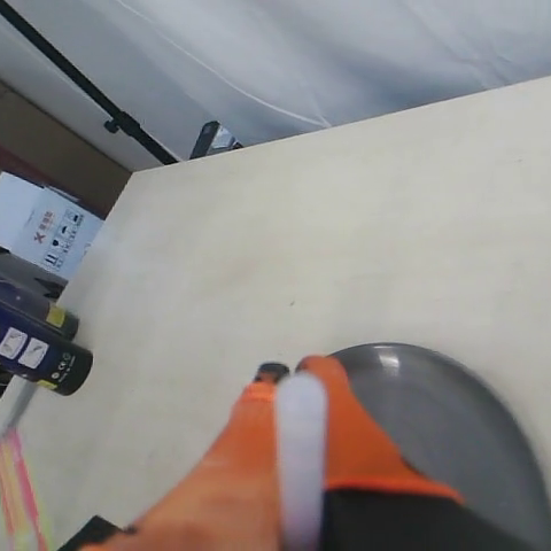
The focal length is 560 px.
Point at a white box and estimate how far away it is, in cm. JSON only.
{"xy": [35, 218], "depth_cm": 155.4}
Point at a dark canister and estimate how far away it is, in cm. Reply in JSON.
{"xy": [6, 333], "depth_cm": 64.7}
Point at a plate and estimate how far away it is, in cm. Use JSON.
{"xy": [465, 436], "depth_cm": 36.9}
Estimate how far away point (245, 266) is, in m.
0.637
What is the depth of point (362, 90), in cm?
69.0
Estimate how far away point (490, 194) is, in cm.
47.2
